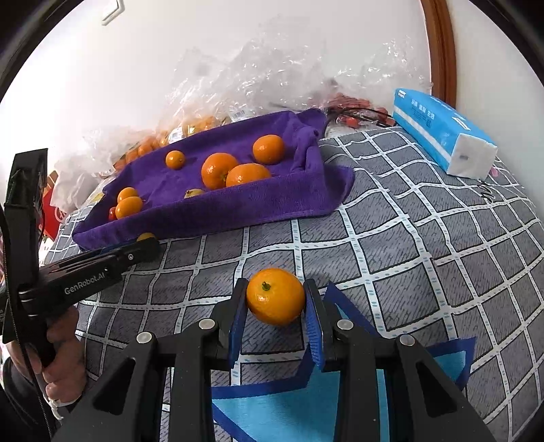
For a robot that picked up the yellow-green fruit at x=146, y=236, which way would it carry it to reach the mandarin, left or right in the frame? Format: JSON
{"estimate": "right"}
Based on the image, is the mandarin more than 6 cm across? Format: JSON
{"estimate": false}
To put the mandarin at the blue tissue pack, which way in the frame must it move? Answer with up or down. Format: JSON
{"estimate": "up"}
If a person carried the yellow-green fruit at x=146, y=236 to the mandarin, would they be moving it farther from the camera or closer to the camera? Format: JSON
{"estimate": "closer"}
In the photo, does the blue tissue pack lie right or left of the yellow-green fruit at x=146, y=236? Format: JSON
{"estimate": "right"}
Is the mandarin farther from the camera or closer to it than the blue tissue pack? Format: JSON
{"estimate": "closer"}
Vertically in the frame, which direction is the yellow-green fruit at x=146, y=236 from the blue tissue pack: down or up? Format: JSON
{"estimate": "down"}
